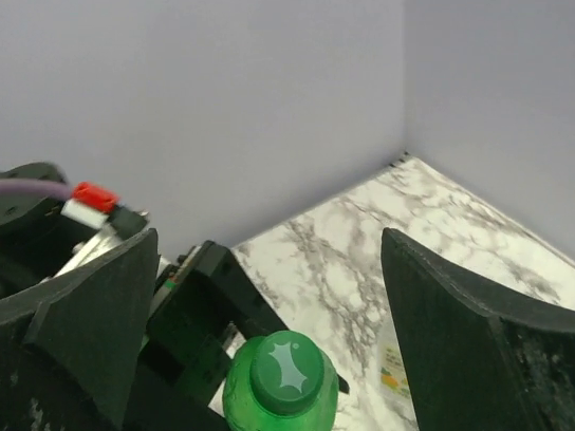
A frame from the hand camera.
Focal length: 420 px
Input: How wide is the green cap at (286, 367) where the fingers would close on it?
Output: 29 mm
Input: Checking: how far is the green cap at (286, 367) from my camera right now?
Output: 162 mm
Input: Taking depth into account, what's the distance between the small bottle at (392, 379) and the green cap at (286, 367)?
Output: 473 mm
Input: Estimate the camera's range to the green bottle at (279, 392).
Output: 158 mm
